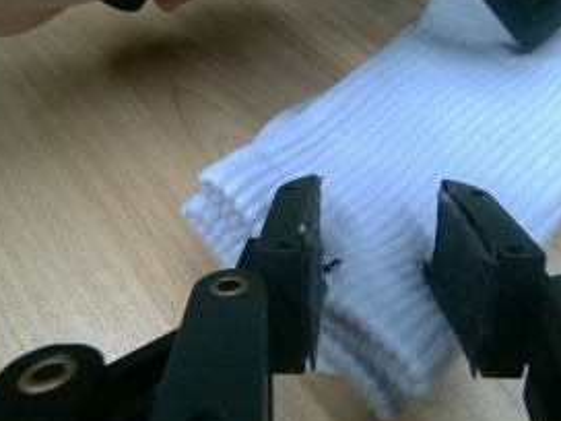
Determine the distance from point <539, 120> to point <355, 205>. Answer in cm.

Roughly 5.2 centimeters

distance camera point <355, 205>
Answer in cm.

Roughly 10.5 centimeters

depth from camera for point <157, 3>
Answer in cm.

Roughly 16.7 centimeters

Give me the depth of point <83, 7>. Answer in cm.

Roughly 20.7 centimeters

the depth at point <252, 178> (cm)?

Roughly 10.9 centimeters

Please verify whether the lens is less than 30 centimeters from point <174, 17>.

Yes

